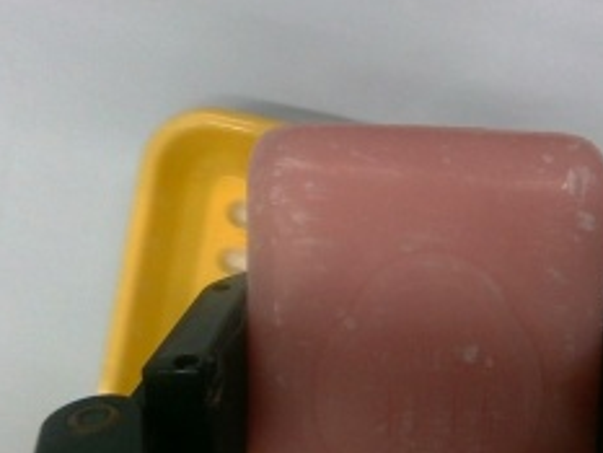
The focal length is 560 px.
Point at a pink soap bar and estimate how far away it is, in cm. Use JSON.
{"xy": [428, 242], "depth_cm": 6.9}
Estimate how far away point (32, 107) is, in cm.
21.3
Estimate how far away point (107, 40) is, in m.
0.213
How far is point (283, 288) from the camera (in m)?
0.069
